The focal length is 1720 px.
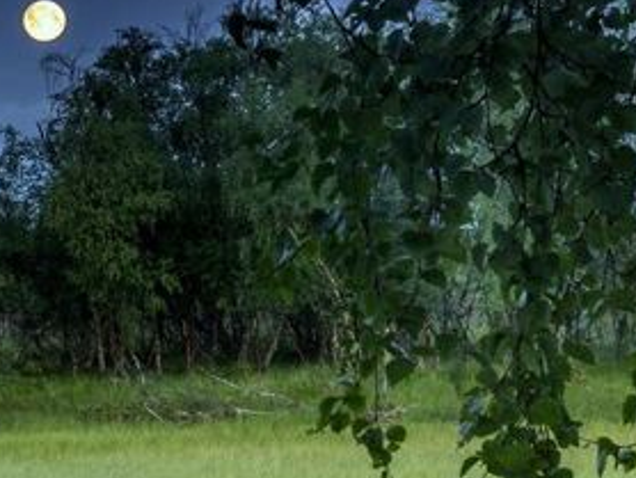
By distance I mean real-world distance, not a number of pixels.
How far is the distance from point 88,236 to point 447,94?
55.7 meters

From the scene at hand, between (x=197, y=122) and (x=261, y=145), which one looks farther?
(x=197, y=122)

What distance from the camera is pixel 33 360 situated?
71398 mm

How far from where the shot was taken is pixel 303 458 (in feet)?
103

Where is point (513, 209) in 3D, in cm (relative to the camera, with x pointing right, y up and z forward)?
(44, 7, 395)

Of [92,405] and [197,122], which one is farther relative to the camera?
[197,122]

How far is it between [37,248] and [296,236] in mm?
61306

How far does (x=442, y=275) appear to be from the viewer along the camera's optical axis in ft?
11.4

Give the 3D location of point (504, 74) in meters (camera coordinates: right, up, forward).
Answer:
(0.37, 0.33, 3.45)

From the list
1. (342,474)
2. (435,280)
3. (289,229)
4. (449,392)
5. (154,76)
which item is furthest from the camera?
(154,76)

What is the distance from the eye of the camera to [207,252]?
63266mm

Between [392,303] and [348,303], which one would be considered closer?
[392,303]

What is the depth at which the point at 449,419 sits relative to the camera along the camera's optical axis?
142ft

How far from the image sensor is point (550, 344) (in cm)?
404

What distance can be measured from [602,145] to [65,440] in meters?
36.2

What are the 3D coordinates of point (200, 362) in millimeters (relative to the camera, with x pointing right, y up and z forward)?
(-4575, -4799, 67038)

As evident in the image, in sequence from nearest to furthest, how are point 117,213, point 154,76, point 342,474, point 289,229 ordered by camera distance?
point 289,229, point 342,474, point 117,213, point 154,76

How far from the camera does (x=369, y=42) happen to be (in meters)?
3.60

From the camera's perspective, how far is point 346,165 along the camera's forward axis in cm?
361

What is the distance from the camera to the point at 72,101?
64.8m

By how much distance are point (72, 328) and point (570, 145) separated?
65.9 meters

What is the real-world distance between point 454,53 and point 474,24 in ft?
0.26

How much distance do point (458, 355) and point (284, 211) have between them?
49.9 metres
